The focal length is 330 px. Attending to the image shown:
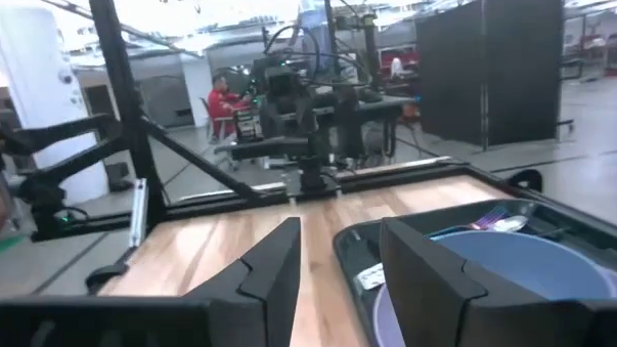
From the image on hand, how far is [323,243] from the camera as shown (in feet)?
1.847

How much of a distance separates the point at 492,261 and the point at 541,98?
13.029 ft

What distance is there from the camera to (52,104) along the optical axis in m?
3.420

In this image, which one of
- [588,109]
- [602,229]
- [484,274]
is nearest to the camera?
[484,274]

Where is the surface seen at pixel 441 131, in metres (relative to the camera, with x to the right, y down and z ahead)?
(1.720, -0.541, 4.179)

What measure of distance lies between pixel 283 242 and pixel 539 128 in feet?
14.191

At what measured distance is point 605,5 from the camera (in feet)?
13.763

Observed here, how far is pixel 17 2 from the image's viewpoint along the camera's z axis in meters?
3.210

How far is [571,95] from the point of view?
463.1 cm

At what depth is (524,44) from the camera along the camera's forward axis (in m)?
3.323

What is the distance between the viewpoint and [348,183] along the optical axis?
831 mm

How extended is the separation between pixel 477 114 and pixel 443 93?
588mm

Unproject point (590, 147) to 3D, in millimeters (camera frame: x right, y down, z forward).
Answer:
(2768, -251, 3124)

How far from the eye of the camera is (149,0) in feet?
13.031

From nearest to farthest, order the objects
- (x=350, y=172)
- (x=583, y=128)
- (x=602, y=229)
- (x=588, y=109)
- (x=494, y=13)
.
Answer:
(x=602, y=229) < (x=350, y=172) < (x=494, y=13) < (x=583, y=128) < (x=588, y=109)

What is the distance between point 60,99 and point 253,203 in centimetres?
376.0

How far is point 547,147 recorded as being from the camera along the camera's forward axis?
10.951 ft

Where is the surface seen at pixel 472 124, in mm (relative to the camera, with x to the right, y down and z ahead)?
(1869, -560, 3679)

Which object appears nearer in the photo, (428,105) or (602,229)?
(602,229)

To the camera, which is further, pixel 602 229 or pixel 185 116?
pixel 185 116

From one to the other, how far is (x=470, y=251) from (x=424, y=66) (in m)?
4.439

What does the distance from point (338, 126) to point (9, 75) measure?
12.808 feet

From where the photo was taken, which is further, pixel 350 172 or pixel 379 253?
pixel 350 172
